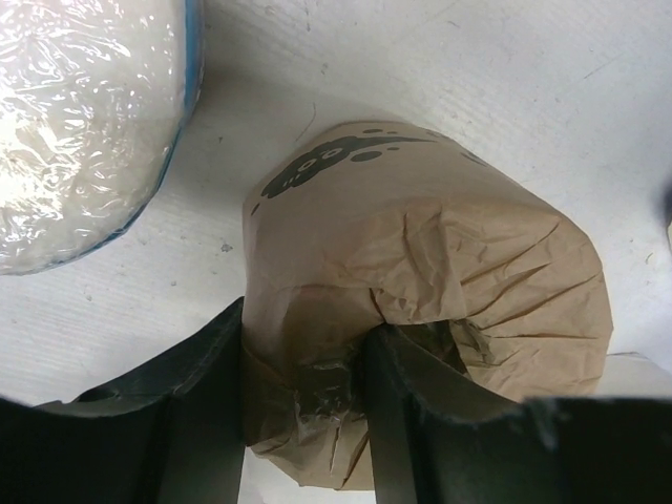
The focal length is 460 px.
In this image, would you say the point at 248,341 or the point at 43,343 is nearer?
the point at 248,341

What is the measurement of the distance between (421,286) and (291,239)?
0.04 m

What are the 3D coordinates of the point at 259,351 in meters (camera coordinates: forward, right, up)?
(0.113, -0.019, -0.025)

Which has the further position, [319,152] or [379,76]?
[379,76]

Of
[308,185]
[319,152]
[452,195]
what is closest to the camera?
[452,195]

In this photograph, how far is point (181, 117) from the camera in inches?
3.55

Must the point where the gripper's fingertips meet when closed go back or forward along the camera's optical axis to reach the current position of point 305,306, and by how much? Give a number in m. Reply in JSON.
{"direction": "back", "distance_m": 0.042}

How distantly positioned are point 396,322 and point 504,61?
0.16 meters

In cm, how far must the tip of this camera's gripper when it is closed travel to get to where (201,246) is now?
8.9

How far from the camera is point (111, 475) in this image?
0.05 meters

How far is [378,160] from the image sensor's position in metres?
0.14

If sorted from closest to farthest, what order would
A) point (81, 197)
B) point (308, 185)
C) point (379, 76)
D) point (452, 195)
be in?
point (81, 197), point (452, 195), point (308, 185), point (379, 76)

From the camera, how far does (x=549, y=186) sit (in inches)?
9.68

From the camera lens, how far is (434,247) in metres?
0.11

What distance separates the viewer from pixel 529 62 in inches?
8.41

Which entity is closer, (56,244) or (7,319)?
(56,244)

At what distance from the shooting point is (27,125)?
8.1cm

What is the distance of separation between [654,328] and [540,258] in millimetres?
269

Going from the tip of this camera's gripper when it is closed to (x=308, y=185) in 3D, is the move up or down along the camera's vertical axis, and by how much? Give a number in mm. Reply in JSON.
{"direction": "up", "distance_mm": 40}

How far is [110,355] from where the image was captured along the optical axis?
23.0 cm

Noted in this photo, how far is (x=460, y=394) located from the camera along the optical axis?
75 mm

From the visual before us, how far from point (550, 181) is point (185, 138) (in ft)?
0.61

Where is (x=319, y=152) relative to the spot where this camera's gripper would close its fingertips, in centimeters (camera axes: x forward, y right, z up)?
(2.7, 0.3, 5.7)

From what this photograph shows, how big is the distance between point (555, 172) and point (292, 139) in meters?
0.14

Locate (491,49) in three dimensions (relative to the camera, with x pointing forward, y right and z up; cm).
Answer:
(20.7, 7.0, 9.1)

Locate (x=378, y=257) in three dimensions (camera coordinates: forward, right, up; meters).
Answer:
(0.106, 0.010, -0.001)

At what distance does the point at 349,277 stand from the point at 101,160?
0.06 meters
